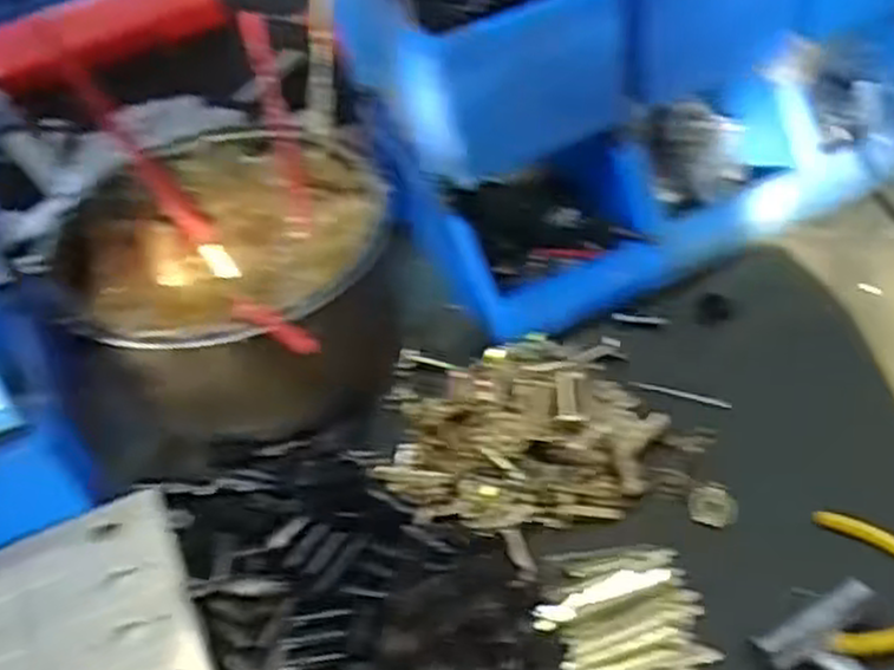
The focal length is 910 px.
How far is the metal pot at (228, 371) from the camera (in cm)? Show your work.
Endpoints: (196, 136), (196, 477)
Physical size: about 25.8 cm
Size in pixels = 477 - 136 = 341 px
Depth = focal length * physical size / size in pixels = 910 * 25.8 / 341 = 68.9 cm
